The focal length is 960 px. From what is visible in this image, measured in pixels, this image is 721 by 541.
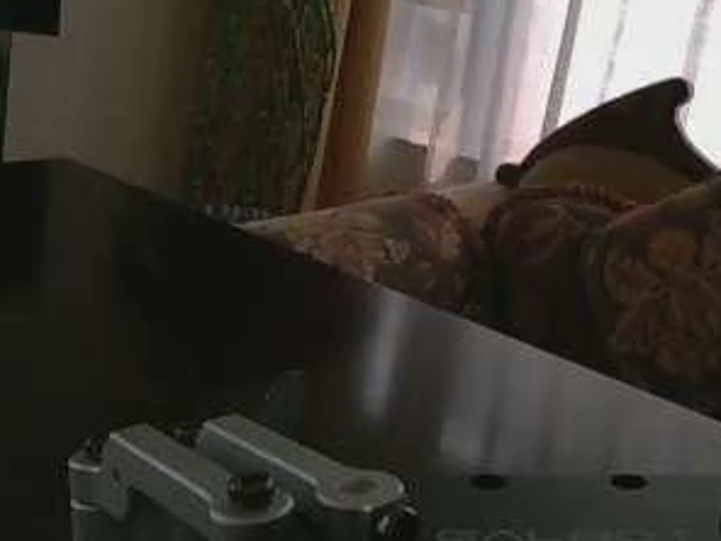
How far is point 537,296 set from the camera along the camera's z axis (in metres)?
1.66

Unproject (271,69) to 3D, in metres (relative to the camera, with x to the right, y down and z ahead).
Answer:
(-0.207, -0.479, 2.275)

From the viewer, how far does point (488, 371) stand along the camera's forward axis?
1.969 ft

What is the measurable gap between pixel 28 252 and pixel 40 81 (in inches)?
88.33

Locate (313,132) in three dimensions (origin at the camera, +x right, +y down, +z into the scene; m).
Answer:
(-0.108, -0.327, 2.267)

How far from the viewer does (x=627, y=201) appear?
164.9cm

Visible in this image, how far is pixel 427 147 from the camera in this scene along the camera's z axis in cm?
290.6

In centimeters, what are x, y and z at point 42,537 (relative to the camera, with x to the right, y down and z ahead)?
(-12.3, 10.4, 40.5)

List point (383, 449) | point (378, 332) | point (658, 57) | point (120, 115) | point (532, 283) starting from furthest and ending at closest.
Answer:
point (120, 115), point (658, 57), point (532, 283), point (378, 332), point (383, 449)

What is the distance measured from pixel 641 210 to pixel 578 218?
12.0 cm

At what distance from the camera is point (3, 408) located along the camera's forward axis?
495 mm

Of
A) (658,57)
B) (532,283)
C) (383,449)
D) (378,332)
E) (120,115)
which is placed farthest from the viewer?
(120,115)

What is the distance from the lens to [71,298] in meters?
0.63

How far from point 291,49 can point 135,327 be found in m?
1.75

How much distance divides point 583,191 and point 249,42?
947mm

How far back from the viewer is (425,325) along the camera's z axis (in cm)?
65.4

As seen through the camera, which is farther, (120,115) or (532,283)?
(120,115)

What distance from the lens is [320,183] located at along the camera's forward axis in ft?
9.70

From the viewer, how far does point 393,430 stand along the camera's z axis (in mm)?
517

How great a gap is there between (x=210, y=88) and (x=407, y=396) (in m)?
1.76

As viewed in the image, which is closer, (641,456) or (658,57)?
(641,456)

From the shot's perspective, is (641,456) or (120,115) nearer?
(641,456)

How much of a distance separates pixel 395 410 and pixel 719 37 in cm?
205.8
